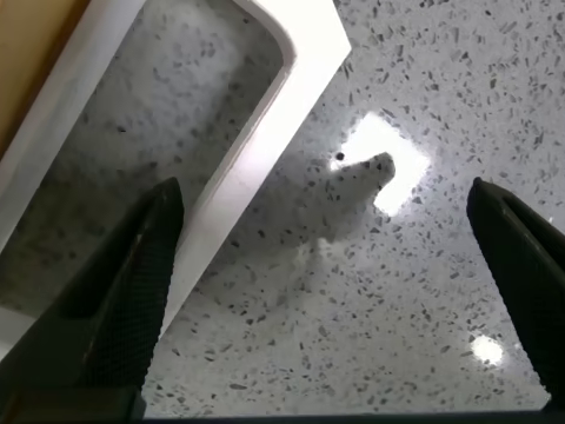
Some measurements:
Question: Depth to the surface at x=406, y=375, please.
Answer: 18.1 centimeters

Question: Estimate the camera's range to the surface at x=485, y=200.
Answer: 10.7 centimeters

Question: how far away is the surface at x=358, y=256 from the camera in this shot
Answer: 16.0 centimeters

